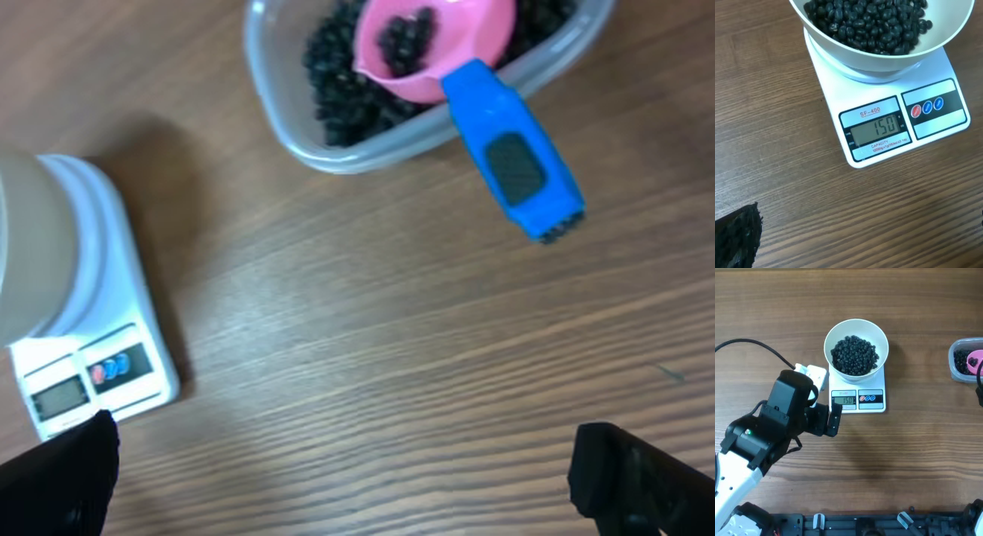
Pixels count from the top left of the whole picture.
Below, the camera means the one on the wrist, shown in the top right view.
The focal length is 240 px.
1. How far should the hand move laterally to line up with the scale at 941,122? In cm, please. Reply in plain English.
Estimate: 7.2 cm right.
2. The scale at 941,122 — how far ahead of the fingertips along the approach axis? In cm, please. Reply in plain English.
18.3 cm or so.
